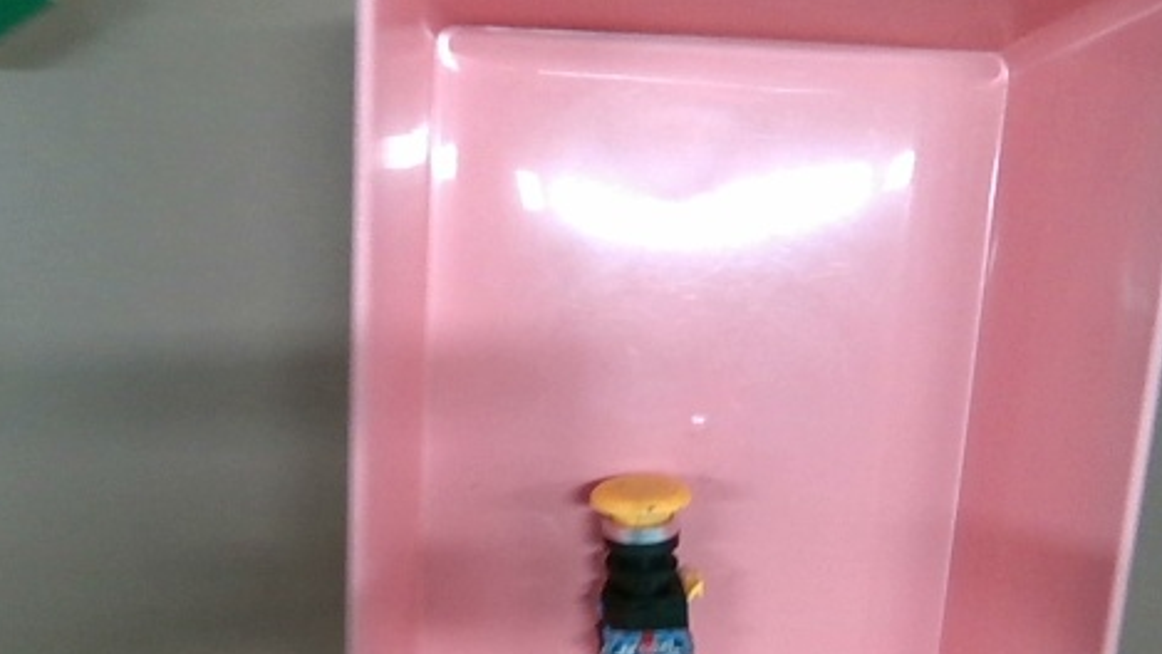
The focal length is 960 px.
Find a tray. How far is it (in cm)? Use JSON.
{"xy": [392, 323], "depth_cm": 31.8}
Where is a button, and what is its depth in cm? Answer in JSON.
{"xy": [642, 583], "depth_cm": 36.7}
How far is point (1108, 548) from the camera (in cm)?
29.2
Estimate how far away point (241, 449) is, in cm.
38.8
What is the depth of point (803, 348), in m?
0.377
